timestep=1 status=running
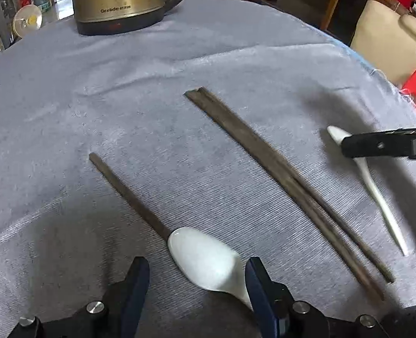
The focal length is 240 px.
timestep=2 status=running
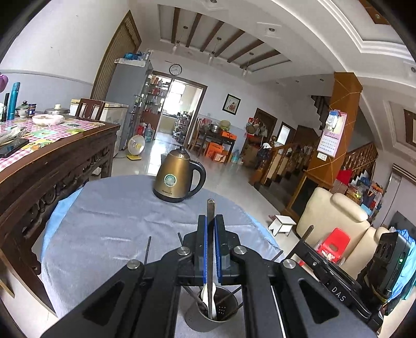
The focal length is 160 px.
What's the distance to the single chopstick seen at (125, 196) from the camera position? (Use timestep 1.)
Approx. 5.6 in.
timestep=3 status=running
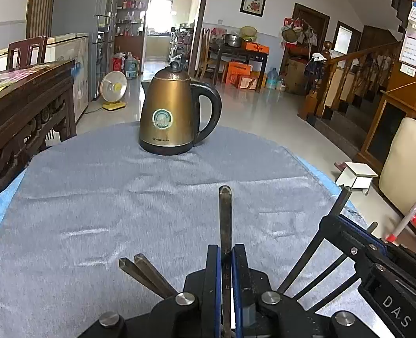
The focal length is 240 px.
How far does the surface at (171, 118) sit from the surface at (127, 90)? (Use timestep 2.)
Approx. 93.8 in.
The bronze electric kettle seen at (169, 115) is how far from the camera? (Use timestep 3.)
Approx. 22.3 in.
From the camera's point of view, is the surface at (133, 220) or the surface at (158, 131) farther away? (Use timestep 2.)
The surface at (158, 131).
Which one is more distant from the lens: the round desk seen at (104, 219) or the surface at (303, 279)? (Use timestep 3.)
The round desk seen at (104, 219).
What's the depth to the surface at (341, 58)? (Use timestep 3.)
Approx. 102.0 in.
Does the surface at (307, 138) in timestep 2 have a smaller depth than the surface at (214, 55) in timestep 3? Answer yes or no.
No.
